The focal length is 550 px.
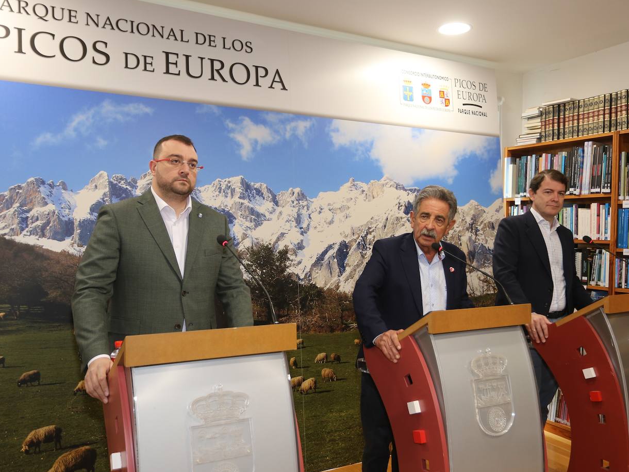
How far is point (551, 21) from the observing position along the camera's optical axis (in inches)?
154

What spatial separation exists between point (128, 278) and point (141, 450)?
105 centimetres

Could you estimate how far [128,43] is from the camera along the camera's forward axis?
3.23 m

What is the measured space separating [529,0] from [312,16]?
144 cm

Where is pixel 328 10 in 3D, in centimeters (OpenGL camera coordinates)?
(10, 152, -369)

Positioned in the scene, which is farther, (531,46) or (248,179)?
(531,46)

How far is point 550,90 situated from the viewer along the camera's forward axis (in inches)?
196

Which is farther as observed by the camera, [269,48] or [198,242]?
[269,48]

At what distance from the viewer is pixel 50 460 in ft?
9.80

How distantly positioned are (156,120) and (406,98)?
198 centimetres

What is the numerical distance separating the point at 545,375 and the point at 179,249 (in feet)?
7.04

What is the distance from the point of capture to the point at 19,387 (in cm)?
297

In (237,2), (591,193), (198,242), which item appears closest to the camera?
(198,242)

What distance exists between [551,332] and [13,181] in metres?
2.92

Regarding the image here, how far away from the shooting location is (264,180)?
3677mm

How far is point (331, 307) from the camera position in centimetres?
393

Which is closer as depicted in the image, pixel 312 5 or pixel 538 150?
pixel 312 5

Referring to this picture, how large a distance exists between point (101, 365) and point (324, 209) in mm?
2377

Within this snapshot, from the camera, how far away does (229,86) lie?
3539mm

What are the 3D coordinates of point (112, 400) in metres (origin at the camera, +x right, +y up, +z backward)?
(-0.60, -0.49, -1.65)

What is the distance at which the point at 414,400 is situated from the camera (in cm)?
200

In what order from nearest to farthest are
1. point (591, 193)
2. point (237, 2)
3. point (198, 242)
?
point (198, 242) < point (237, 2) < point (591, 193)

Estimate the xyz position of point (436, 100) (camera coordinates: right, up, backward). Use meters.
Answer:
(1.00, 1.11, -4.45)
